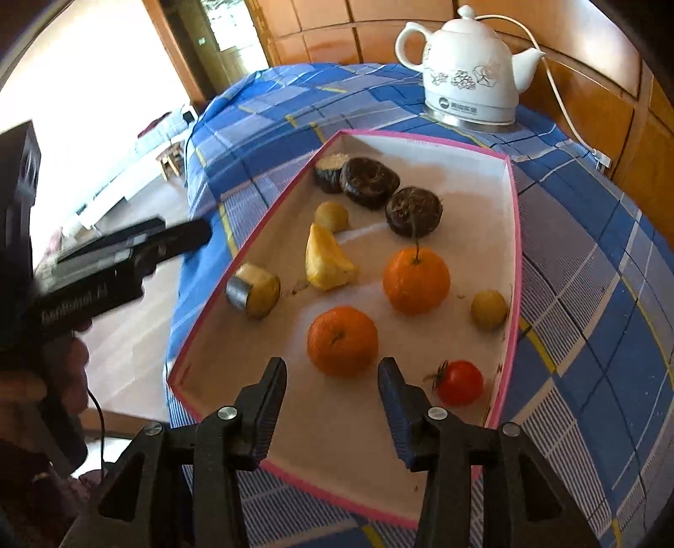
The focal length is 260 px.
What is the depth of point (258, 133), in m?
0.341
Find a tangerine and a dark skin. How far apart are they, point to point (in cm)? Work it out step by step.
Tangerine: pixel (342, 340), depth ~ 12.7 cm
Dark skin: pixel (253, 290), depth ~ 16.0 cm
Difference in the image plane ~ 6.1 cm
Depth difference = 16.0 - 12.7 = 3.3 cm
Distance = sqrt(difference in the image plane**2 + depth difference**2) = sqrt(6.1**2 + 3.3**2) = 6.9 cm
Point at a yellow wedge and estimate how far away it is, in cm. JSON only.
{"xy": [326, 263], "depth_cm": 15.5}
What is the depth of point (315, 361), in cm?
13.3
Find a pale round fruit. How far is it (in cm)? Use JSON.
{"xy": [488, 310], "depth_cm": 13.3}
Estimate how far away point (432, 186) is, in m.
0.216
